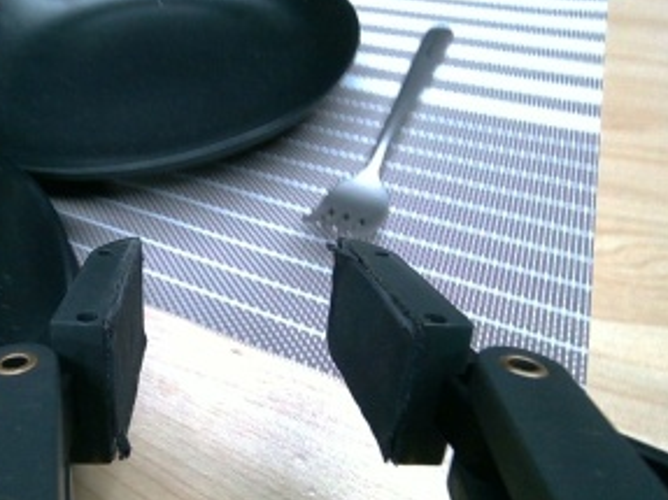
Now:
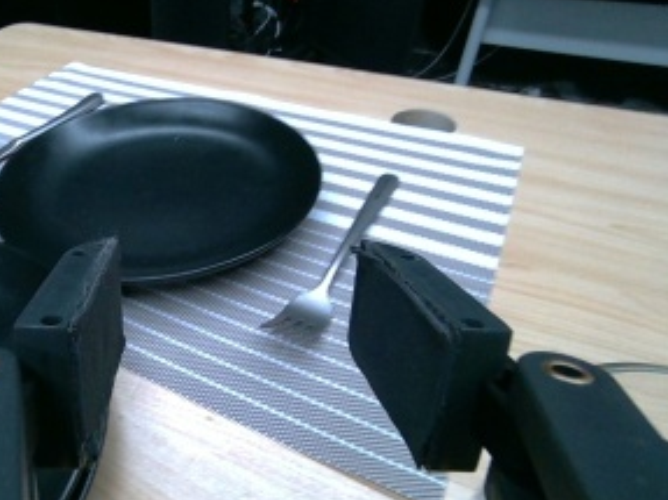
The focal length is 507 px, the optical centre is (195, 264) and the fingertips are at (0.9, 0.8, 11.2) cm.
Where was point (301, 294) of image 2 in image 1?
[343, 180]
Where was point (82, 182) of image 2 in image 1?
[41, 61]
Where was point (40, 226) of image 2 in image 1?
out of view
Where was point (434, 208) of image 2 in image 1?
[504, 64]
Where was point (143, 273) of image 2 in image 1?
[126, 159]
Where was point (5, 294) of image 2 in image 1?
out of view
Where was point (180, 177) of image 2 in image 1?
[168, 46]
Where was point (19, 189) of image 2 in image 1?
out of view
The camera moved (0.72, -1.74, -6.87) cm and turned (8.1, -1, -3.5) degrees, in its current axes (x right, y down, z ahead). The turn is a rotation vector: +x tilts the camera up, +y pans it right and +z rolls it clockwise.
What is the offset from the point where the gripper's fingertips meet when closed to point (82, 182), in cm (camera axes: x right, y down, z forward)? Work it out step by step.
Same point in image 1: (41, 61)
Lens distortion: small
Without the rotation = (41, 61) rotated by (-8.1, 1, 3.5) degrees = (67, 133)
Shift in y = 133 - 182 = -49 px
Pixels from centre = 133 - 264 = -131 px
Depth = (focal length × move down - pixels from centre × move ahead) / shift = (507 × (-1.74) - (-131) × (-6.87)) / (-49) = (-882.18 - 899.97) / (-49) = -1782.15 / (-49) = 36.4 cm
Right of the camera = (x - centre x) × depth / focal length = (82 - 195) × 36.4 / 507 = -8.1 cm
Down from the camera = (y - centre y) × depth / focal length = (182 - 264) × 36.4 / 507 = -5.9 cm
From the fingertips = (right, down, depth) - fingertips = (-8.1, -5.9, 36.4) - (0.9, 0.8, 11.2) = (-9.0, -6.7, 25.2) cm
Would closing now pinch that exact spot? no
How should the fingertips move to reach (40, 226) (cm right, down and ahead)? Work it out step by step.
Same point in image 1: out of view, so can't triangulate
Depth by eye ≈ 31.6 cm
Right of the camera = (x - centre x) × depth / focal length = (40 - 195) × 31.6 / 507 = -9.7 cm
Down from the camera = (y - centre y) × depth / focal length = (226 - 264) × 31.6 / 507 = -2.4 cm
From the fingertips = (right, down, depth) - fingertips = (-9.7, -2.4, 31.6) - (0.9, 0.8, 11.2) = (-10.6, -3.2, 20.4) cm
Would closing now pinch that exact spot? no
